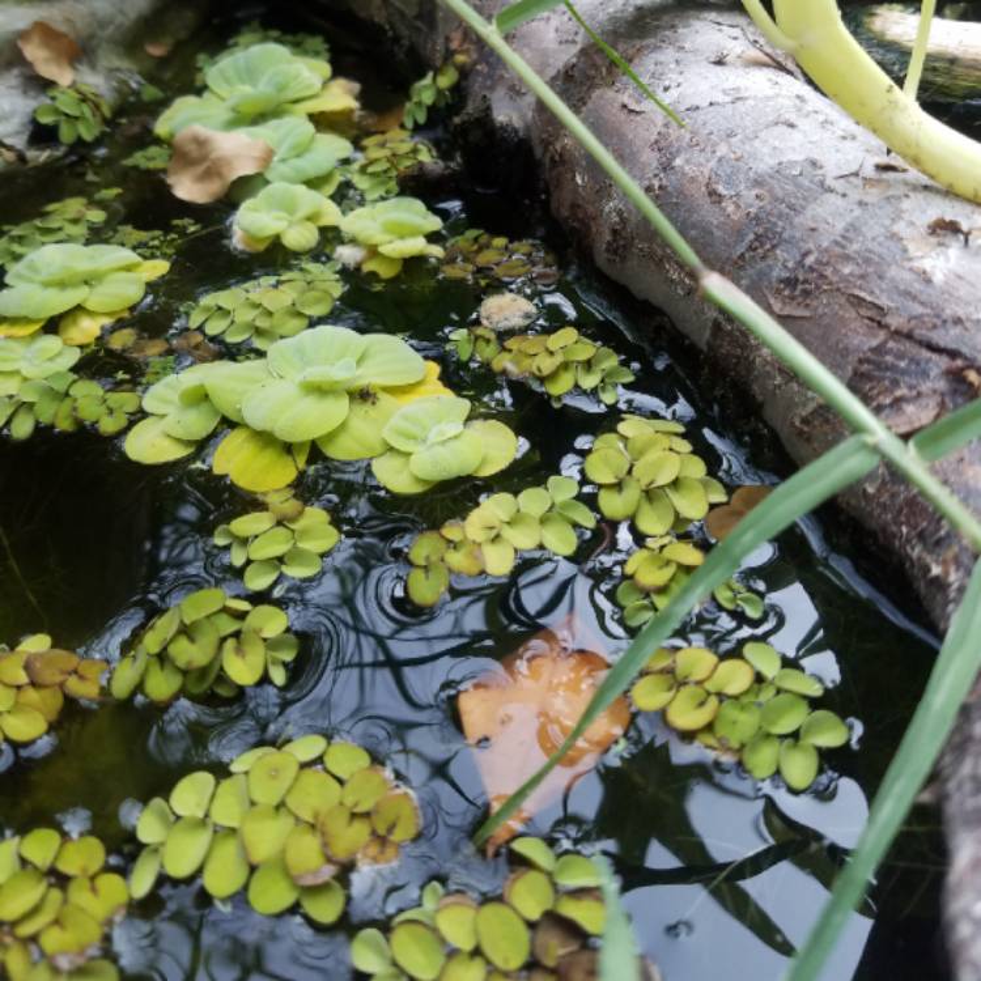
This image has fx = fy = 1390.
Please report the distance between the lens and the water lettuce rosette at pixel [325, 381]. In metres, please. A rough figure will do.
0.46

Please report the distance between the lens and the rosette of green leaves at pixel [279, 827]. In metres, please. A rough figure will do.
0.35

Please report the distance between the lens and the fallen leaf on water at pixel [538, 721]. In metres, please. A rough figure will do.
0.38

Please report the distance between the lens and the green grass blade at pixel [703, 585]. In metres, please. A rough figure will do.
0.29

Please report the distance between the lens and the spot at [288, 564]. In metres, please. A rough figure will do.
0.42

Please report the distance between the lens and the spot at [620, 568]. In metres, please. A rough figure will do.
0.42

